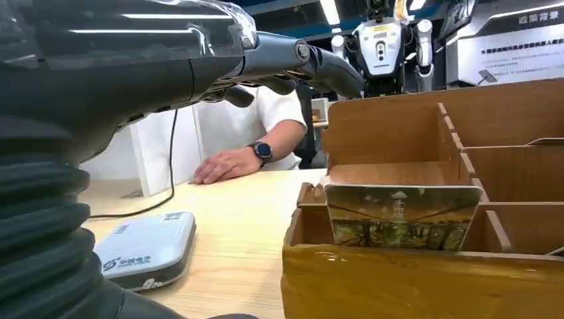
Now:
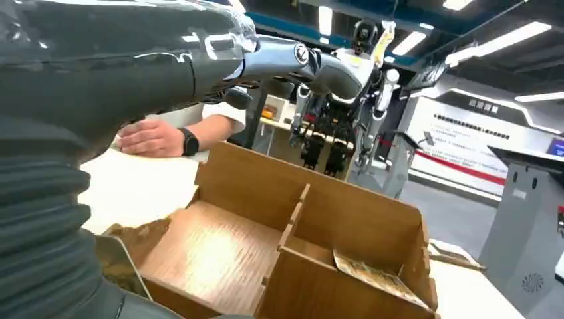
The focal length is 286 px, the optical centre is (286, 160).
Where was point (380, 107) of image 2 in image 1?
[424, 63]
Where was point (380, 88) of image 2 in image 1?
[416, 45]
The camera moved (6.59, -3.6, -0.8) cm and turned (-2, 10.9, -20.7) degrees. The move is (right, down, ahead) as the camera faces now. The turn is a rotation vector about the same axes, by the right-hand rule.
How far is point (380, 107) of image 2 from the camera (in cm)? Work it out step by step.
Match in image 1: (424, 63)
Lens distortion: small
Without the rotation = (424, 63) rotated by (2, -10.9, 20.7) degrees = (388, 102)
Parallax in x = 388 - 380 = 8 px, too small to triangulate
Estimated depth ≈ 206.0 cm
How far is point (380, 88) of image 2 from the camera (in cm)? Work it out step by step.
Match in image 1: (416, 45)
Lens distortion: small
Without the rotation = (416, 45) rotated by (2, -10.9, 20.7) degrees = (388, 84)
Parallax in x = 388 - 380 = 8 px, too small to triangulate
Estimated depth ≈ 207.0 cm
